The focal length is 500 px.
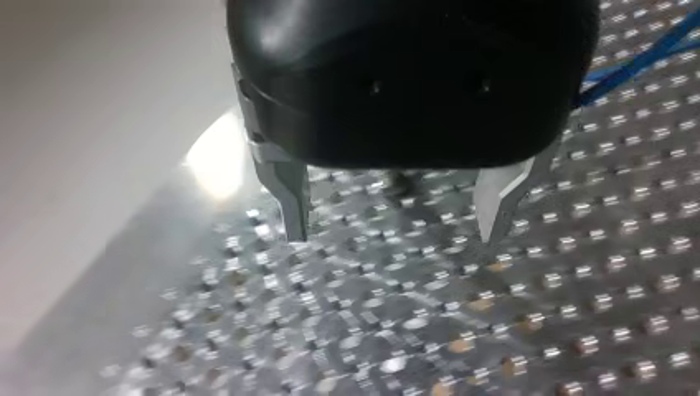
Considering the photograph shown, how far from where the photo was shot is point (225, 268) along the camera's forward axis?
232 millimetres

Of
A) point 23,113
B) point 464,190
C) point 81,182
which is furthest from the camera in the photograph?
point 23,113

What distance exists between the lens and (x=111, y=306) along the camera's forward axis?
22.9 centimetres

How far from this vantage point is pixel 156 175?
27.1 centimetres

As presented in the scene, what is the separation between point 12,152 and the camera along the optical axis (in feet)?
0.974

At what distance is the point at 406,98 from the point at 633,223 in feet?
0.580

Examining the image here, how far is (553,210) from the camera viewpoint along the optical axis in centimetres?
22.5

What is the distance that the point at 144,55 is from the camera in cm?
33.3

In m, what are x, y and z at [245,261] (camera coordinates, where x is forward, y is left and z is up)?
(0.233, 0.051, -0.022)

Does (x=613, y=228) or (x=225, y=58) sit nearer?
(x=613, y=228)

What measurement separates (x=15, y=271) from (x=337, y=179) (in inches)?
6.51

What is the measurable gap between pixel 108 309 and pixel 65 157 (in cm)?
11.0

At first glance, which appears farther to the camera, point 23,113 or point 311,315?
point 23,113

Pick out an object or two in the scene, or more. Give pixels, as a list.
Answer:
- cable [636, 61]

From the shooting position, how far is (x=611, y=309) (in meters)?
0.196

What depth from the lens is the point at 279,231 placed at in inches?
9.41

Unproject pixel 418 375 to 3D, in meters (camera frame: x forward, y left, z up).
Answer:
(0.193, -0.024, -0.062)

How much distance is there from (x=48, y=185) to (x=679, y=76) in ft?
1.121
